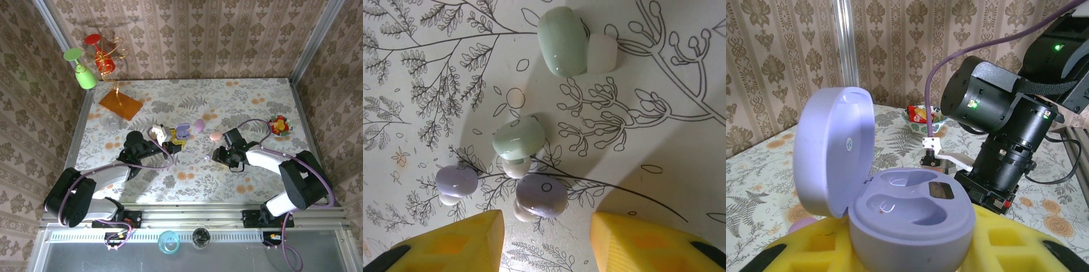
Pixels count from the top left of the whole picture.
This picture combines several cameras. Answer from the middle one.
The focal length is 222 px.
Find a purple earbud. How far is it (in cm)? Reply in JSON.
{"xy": [541, 195], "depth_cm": 8.7}
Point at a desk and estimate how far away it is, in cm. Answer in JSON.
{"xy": [680, 170], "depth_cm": 7.3}
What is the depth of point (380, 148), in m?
0.145
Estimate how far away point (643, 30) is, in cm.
6.8
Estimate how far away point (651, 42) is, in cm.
6.8
